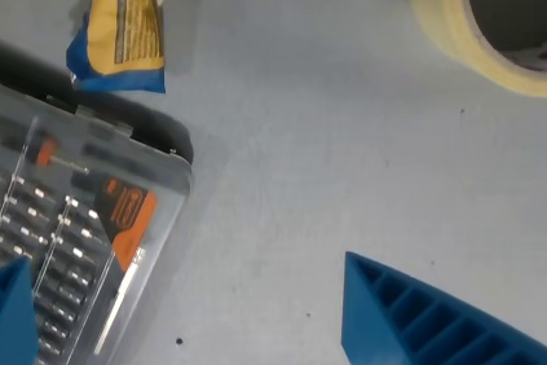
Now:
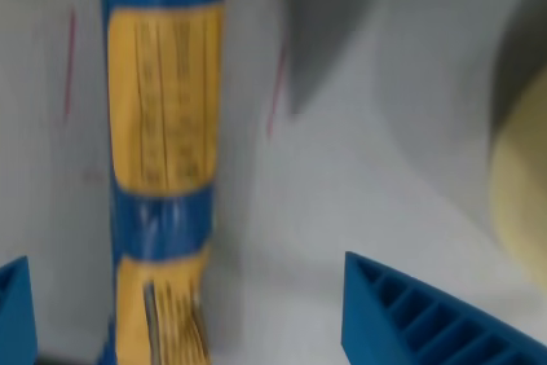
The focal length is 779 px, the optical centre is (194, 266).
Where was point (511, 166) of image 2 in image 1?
out of view
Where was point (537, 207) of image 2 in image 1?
out of view
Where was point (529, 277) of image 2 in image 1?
[430, 40]
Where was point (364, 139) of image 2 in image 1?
out of view
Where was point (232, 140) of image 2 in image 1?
out of view
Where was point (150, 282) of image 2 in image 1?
out of view
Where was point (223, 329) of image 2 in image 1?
[177, 51]
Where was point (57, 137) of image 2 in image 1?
out of view
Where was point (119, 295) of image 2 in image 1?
out of view
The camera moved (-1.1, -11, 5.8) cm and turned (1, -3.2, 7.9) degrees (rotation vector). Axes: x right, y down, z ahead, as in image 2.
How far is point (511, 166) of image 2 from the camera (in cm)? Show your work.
In image 1: out of view, so can't triangulate
Depth ≈ 24.5 cm
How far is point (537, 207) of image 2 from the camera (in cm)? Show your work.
In image 1: out of view, so can't triangulate
Depth ≈ 22.6 cm
